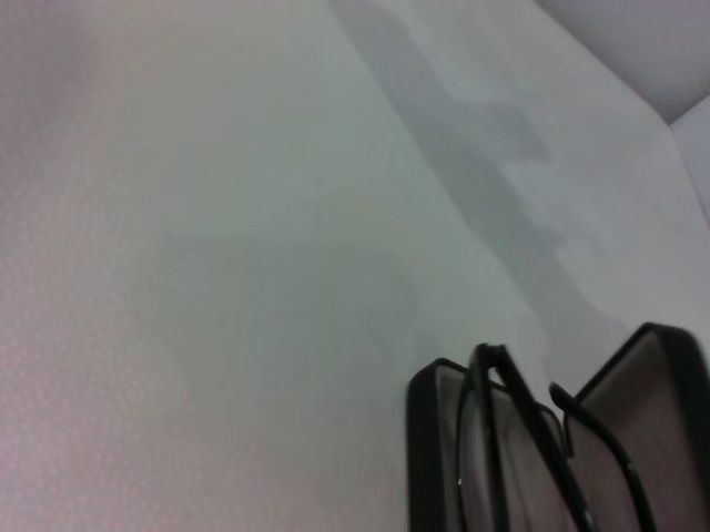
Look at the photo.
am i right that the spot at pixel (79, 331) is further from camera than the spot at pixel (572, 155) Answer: no
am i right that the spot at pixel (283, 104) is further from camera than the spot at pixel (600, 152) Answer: no
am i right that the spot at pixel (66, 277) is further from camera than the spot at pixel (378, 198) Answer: no
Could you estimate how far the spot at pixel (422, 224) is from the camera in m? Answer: Roughly 0.287 m from the viewpoint.
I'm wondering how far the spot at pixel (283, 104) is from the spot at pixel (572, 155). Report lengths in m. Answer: Roughly 0.237 m.
